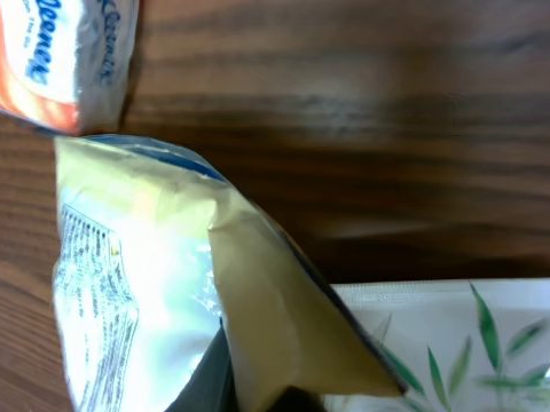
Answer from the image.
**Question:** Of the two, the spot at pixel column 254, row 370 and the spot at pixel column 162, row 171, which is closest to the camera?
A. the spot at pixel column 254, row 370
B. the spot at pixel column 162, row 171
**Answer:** A.

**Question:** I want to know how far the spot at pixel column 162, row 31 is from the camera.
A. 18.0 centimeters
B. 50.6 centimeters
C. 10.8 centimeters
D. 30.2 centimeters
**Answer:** C.

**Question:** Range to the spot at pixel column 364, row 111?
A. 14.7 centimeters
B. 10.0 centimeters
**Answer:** B.

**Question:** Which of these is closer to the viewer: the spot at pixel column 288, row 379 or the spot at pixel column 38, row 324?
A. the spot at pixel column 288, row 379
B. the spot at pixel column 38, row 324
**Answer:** A.

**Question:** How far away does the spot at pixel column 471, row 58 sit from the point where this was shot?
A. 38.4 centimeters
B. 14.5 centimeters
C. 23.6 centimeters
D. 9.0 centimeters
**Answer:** D.

